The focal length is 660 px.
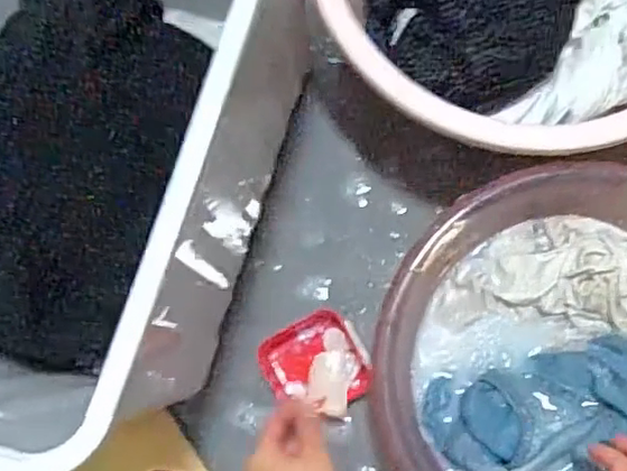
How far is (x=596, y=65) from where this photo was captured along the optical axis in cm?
60.6

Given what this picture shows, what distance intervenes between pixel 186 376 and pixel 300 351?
0.106m

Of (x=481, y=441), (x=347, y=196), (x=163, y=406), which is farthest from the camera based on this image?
(x=347, y=196)

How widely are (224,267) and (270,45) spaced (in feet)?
0.709

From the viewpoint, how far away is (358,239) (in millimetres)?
679

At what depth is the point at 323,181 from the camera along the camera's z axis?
68.7cm

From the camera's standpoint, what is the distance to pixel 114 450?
23.17 inches

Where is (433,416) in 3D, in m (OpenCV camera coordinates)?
(0.105, 0.161, 0.568)

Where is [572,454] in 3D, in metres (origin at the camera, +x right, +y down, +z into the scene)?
(0.213, 0.182, 0.510)

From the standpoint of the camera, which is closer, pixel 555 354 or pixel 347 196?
pixel 555 354

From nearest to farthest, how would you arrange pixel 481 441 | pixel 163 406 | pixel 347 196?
pixel 481 441, pixel 163 406, pixel 347 196

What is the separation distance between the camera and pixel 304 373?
650 mm

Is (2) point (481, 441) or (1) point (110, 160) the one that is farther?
(1) point (110, 160)

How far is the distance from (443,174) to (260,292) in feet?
0.719

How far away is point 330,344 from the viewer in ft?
2.140

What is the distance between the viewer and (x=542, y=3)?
0.608 meters

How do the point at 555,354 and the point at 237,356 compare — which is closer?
the point at 555,354

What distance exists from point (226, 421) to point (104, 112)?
30.1 cm

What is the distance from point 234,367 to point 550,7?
0.454 m

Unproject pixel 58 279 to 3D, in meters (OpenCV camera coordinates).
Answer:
(-0.218, 0.041, 0.627)

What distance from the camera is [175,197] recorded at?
401 mm

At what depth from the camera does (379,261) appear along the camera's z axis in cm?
67.4

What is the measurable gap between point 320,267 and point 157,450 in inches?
8.90
